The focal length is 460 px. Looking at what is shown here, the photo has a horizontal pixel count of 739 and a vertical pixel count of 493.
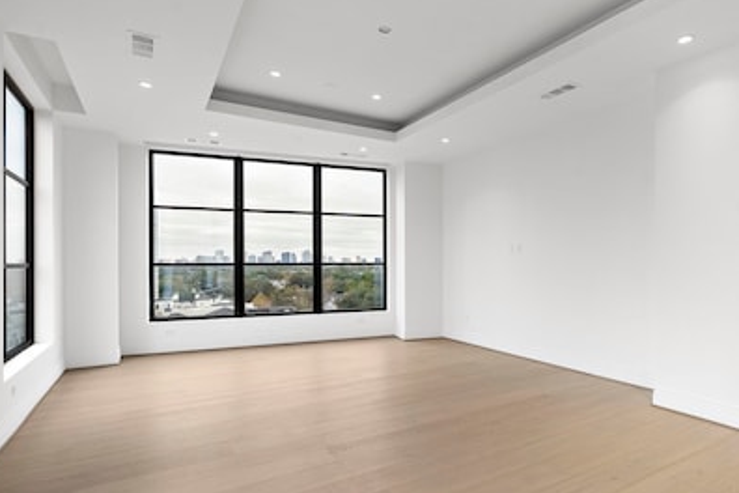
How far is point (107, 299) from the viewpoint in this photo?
258 inches

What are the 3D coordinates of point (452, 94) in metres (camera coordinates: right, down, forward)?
(1.06, -1.82, 5.59)

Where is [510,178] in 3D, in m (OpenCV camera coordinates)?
(2.09, -0.98, 6.49)

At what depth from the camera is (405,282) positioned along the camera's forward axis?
7.95m

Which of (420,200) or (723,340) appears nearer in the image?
(723,340)

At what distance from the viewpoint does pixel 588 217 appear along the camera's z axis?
5.15 meters

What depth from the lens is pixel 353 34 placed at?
4228 millimetres

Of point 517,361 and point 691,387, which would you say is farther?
point 517,361

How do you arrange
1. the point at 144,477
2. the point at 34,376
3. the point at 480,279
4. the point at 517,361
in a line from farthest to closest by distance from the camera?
the point at 480,279 → the point at 517,361 → the point at 34,376 → the point at 144,477

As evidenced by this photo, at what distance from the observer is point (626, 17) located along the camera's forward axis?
3134mm

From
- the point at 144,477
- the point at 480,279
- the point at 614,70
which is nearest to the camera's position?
the point at 144,477

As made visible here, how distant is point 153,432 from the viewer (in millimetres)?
3896

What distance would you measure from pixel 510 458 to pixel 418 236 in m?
5.39

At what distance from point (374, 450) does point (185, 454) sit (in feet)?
4.19

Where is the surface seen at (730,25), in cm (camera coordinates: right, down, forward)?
(259, -158, 297)

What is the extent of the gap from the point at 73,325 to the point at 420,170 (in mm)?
5310

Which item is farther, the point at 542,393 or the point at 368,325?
the point at 368,325

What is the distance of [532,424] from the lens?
350 centimetres

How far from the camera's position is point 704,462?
8.55 feet

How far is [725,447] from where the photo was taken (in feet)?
9.15

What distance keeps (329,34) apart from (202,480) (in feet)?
11.7

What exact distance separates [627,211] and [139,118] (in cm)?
564

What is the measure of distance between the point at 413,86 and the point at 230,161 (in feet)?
11.4
